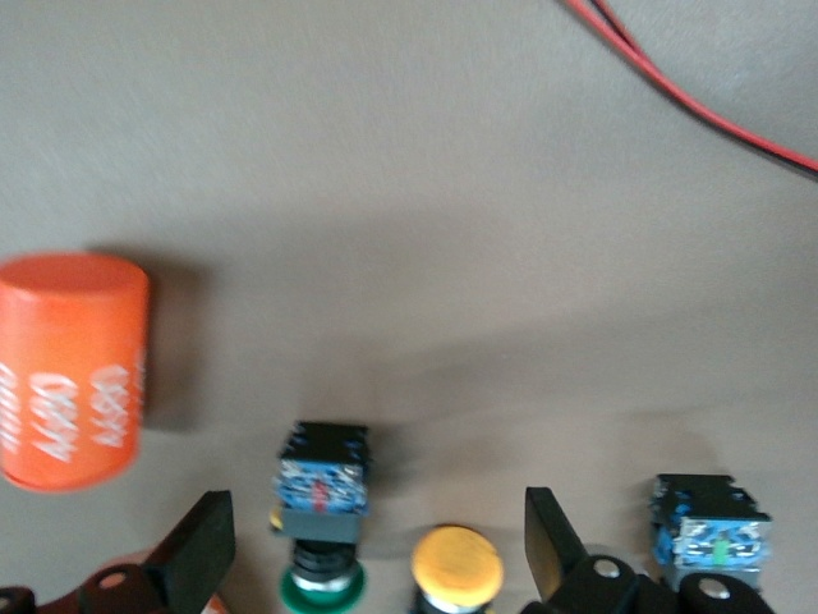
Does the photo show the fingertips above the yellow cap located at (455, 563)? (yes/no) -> Yes.
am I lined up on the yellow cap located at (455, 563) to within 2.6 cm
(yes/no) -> No.
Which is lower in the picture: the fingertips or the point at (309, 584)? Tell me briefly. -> The point at (309, 584) is lower in the picture.
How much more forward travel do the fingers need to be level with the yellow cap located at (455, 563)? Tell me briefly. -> Around 4.5 cm to go.
